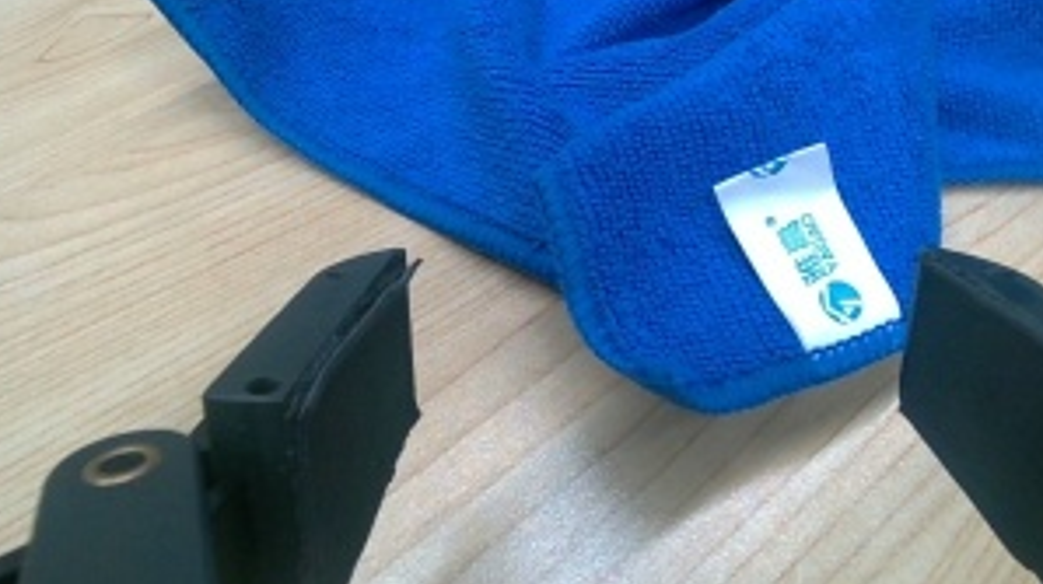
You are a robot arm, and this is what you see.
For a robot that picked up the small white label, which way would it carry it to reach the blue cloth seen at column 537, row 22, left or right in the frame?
Left
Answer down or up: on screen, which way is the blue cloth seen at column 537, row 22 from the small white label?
Up
